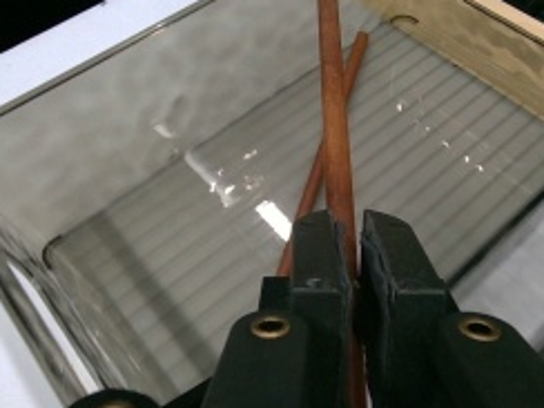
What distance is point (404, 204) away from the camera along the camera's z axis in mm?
230

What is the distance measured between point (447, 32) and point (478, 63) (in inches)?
1.12

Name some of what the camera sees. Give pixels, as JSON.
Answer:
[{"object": "brown chopstick", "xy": [335, 92]}]

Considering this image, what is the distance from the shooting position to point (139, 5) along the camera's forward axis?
0.34 metres

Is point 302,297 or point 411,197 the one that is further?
point 411,197

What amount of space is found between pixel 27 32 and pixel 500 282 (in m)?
0.35

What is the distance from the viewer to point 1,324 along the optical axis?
0.722 ft

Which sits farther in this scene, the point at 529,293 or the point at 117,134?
the point at 117,134

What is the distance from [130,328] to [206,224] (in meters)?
0.06

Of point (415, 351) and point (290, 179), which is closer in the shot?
point (415, 351)

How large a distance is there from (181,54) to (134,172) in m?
0.06

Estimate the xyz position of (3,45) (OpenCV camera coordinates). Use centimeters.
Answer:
(-18.7, -11.0, 34.9)

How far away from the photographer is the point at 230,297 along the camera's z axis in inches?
8.40

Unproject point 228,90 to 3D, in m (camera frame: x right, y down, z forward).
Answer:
(-0.022, -0.059, 0.254)

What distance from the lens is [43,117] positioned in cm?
19.6

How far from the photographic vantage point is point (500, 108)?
0.26 meters

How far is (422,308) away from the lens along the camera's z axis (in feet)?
0.23

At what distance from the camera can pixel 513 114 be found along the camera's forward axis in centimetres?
25.4
